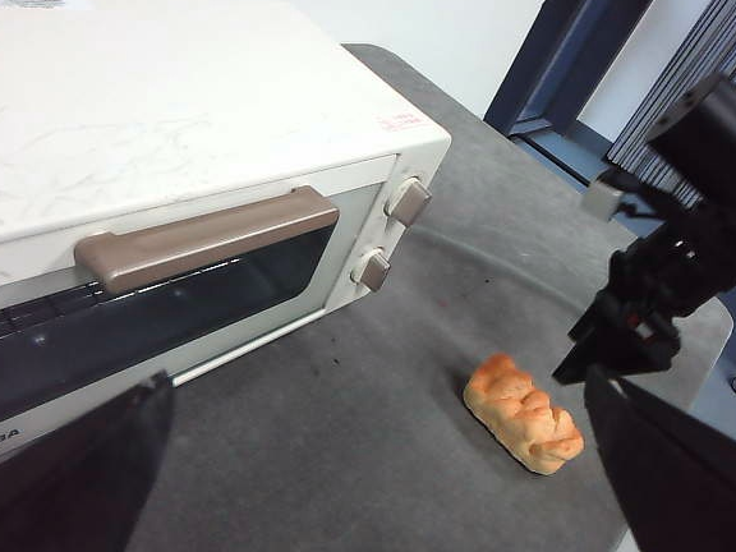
the bread grip opening	5.7cm.
the bread length	10.2cm.
camera proximity the bread vs the handle	The handle.
